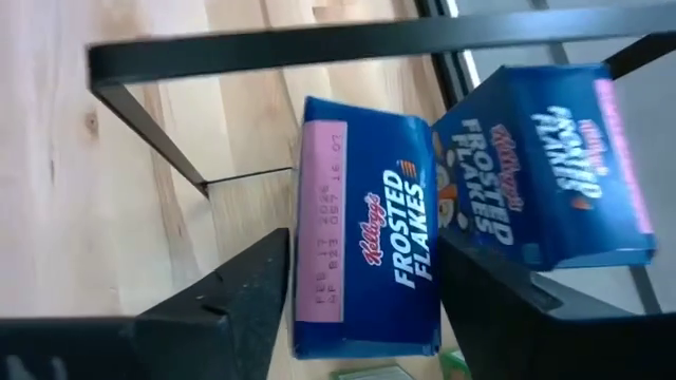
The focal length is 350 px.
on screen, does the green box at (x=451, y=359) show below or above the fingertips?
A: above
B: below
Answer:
B: below
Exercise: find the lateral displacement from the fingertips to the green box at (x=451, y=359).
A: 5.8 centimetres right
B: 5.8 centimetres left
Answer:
A: 5.8 centimetres right
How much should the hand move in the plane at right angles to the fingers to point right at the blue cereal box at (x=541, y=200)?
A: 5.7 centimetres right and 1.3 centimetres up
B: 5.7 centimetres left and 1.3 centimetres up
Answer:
A: 5.7 centimetres right and 1.3 centimetres up
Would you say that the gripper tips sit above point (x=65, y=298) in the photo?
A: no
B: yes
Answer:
B: yes
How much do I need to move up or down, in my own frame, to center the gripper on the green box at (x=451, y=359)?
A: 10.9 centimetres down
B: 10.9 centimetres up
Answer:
A: 10.9 centimetres down
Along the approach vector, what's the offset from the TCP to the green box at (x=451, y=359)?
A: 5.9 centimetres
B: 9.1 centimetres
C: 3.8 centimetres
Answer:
A: 5.9 centimetres
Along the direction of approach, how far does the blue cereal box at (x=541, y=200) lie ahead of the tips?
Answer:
0.8 centimetres.
